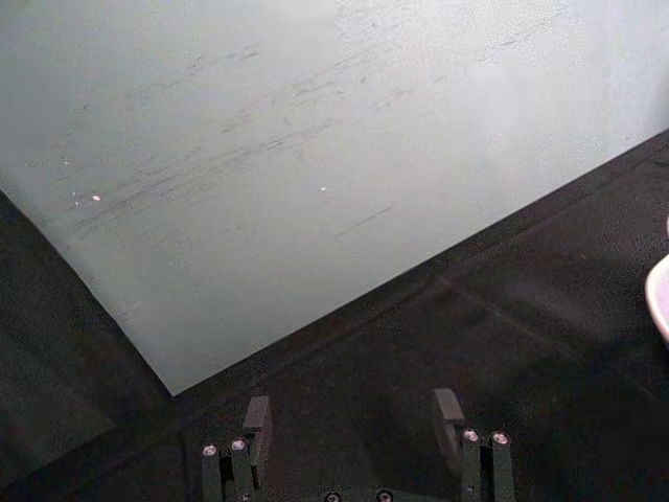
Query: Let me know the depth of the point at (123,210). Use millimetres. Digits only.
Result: 615
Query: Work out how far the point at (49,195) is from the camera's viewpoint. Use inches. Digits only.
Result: 22.8
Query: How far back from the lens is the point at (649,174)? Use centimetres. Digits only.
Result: 44.3
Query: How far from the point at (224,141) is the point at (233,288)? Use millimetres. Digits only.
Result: 244
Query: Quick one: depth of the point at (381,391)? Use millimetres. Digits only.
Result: 321
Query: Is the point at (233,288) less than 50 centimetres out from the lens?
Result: No.
